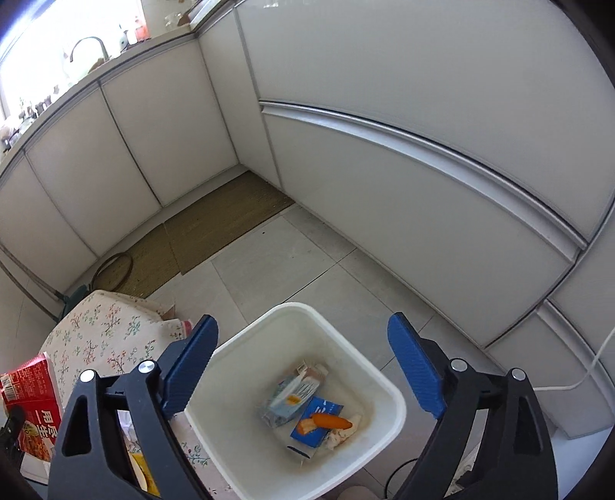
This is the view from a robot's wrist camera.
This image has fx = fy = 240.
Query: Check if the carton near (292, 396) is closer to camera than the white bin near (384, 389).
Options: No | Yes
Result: No
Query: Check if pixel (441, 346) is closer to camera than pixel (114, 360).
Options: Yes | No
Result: No
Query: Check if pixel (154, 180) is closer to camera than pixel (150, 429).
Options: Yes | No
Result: No
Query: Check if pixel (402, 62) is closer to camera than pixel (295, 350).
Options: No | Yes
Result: Yes
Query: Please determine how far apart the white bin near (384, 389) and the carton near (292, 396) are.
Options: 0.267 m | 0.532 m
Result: 0.267 m
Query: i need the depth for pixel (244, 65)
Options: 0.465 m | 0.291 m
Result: 0.465 m
